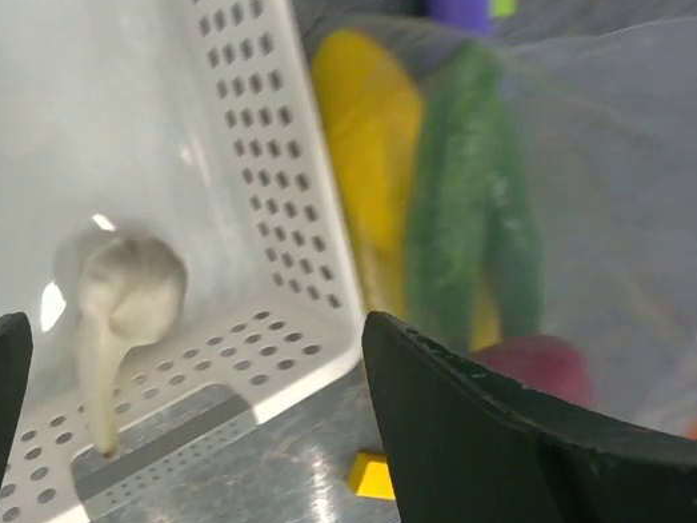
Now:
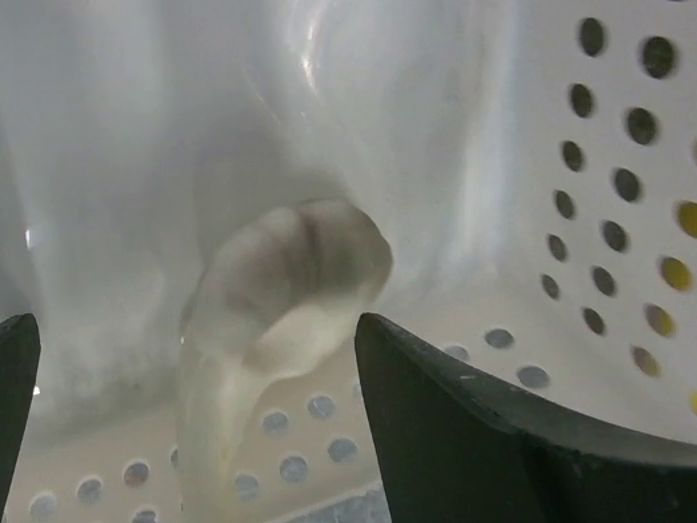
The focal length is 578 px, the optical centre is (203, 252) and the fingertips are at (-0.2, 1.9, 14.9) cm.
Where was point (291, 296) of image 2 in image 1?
[131, 287]
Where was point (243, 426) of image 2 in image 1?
[116, 367]
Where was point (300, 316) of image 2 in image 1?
[139, 299]
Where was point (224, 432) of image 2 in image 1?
[104, 365]
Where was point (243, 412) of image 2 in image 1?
[115, 359]
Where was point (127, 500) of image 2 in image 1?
[52, 432]
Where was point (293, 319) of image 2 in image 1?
[135, 301]
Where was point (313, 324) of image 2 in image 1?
[148, 307]
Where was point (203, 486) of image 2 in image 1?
[94, 392]
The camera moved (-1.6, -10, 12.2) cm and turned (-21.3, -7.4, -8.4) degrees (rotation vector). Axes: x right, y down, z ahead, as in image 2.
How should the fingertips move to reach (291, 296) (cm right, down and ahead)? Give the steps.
In image 1: (131, 287)
Lens distortion: small
Corrected for the turn = (131, 287) rotated by (21.3, 7.4, 8.4) degrees = (217, 61)
Shift in y = 61 - 296 = -235 px
Pixels from centre = 61 - 252 = -191 px
Depth = (focal length · move down - pixels from centre · move ahead) / shift = (578 · (-10) - (-191) · 12.2) / (-235) = (-5780 - (-2330.2)) / (-235) = -3449.8 / (-235) = 14.7 cm
Right of the camera = (x - centre x) · depth / focal length = (291 - 203) · 14.7 / 578 = 2.2 cm
Down from the camera = (y - centre y) · depth / focal length = (296 - 252) · 14.7 / 578 = 1.1 cm
From the fingertips = (right, down, depth) - fingertips = (2.2, 1.1, 14.7) - (-0.2, 1.9, 14.9) = (2.4, -0.8, -0.2) cm
Between the fingers? maybe
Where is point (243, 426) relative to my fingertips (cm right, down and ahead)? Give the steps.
In image 1: (116, 367)
Lens distortion: small
Corrected for the turn = (116, 367) rotated by (21.3, 7.4, 8.4) degrees = (192, 142)
Shift in y = 142 - 426 = -284 px
Pixels from centre = 142 - 252 = -110 px
Depth = (focal length · move down - pixels from centre · move ahead) / shift = (578 · (-10) - (-110) · 12.2) / (-284) = (-5780 - (-1342)) / (-284) = -4438 / (-284) = 15.6 cm
Right of the camera = (x - centre x) · depth / focal length = (243 - 203) · 15.6 / 578 = 1.1 cm
Down from the camera = (y - centre y) · depth / focal length = (426 - 252) · 15.6 / 578 = 4.7 cm
From the fingertips = (right, down, depth) - fingertips = (1.1, 4.7, 15.6) - (-0.2, 1.9, 14.9) = (1.3, 2.8, 0.7) cm
Between the fingers? no
